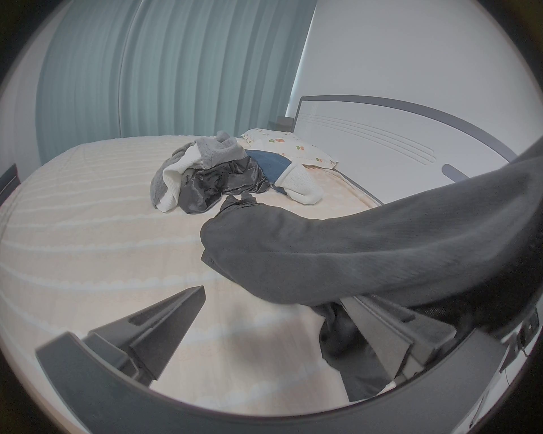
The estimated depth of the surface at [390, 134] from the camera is 17.6 inches.
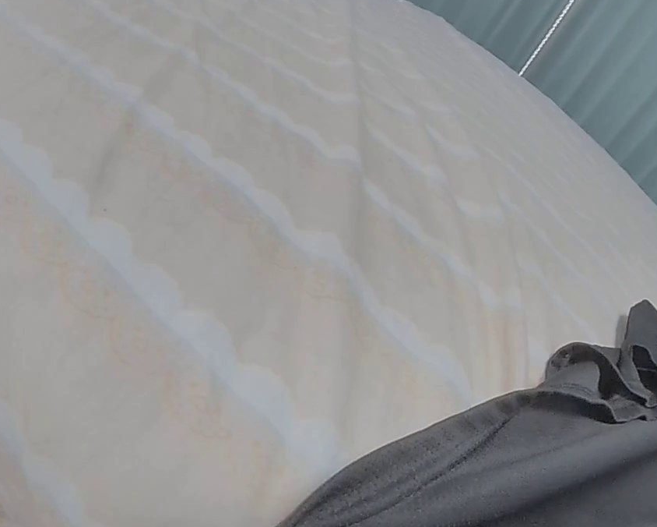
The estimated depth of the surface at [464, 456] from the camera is 5.4 inches.
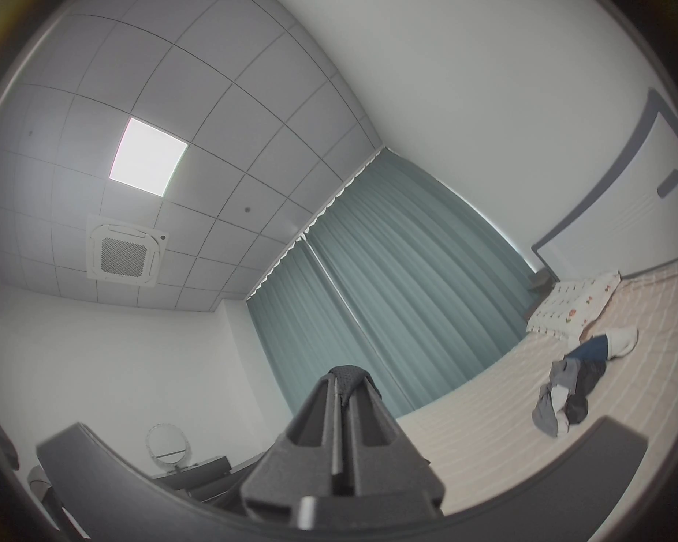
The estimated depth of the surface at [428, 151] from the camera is 60.0 inches.
